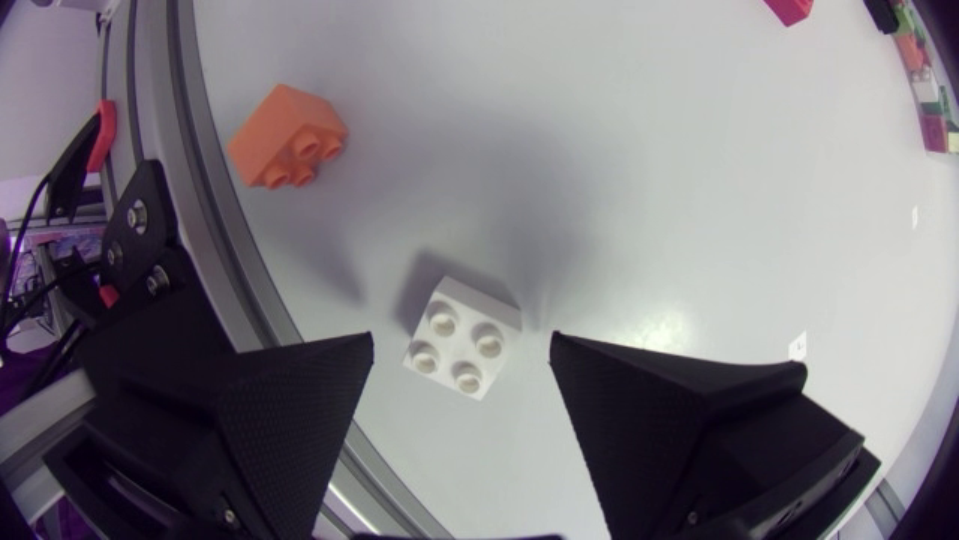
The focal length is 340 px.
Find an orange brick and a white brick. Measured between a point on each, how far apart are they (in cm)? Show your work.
Orange brick: pixel (288, 138), depth ≈ 9.0 cm
White brick: pixel (460, 338), depth ≈ 10.9 cm
Offset across the image ≈ 8.2 cm
Depth offset = 10.9 − 9.0 = 1.9 cm
Straight-line distance = √(offset across the image² + depth offset²) = √(8.2² + 1.9²) = 8.4 cm
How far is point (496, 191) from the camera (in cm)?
11.7
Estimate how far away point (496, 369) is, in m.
0.110
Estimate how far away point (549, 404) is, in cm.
13.1
